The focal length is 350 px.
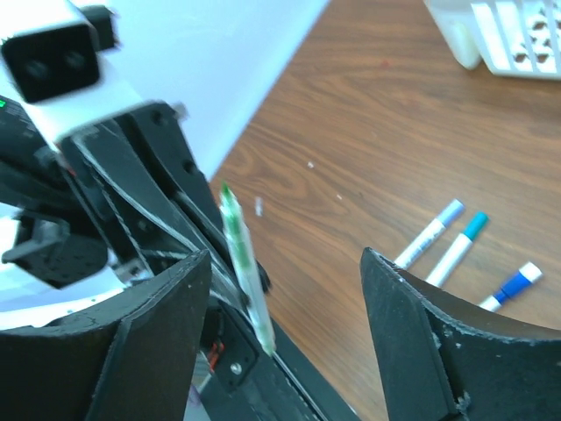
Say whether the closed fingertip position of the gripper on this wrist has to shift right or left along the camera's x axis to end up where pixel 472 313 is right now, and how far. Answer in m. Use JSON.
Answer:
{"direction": "right", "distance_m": 0.044}

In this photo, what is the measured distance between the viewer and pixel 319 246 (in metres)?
0.48

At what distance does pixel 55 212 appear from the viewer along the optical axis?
0.26 m

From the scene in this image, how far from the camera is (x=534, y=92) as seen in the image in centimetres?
38.0

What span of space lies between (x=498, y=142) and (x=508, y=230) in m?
0.10

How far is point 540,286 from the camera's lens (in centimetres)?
31.3

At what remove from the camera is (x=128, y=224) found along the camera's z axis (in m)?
0.19

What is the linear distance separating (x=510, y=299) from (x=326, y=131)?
1.156 feet

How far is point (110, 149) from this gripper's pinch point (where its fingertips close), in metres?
0.11

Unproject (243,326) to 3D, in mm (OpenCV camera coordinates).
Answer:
(-65, 162, 505)

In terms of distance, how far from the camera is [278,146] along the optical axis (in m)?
0.62

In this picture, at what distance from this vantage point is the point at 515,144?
371 mm

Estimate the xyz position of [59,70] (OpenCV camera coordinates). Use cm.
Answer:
(-11.7, -7.5, 17.5)

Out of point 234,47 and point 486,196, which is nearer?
point 486,196

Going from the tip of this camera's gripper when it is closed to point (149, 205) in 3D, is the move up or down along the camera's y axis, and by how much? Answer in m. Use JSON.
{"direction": "up", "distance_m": 0.023}

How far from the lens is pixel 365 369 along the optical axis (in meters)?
0.38

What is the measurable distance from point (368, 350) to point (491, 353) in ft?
1.19

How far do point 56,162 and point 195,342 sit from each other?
0.18 metres

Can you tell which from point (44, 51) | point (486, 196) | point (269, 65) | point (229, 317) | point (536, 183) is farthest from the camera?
point (269, 65)

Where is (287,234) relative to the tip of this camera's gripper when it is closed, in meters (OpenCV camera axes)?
(0.001, 0.011, 0.379)

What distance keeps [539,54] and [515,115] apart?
7.1 cm

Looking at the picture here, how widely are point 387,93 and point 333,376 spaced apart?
39.6 cm

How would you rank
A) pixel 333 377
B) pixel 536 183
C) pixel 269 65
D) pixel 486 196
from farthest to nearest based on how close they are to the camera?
pixel 269 65
pixel 333 377
pixel 486 196
pixel 536 183

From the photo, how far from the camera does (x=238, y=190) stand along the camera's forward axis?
642 mm

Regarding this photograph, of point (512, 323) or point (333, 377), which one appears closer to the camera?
point (512, 323)

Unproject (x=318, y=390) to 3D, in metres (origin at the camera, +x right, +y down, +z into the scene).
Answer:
(0.037, 0.207, 0.405)

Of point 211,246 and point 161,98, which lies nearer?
point 211,246
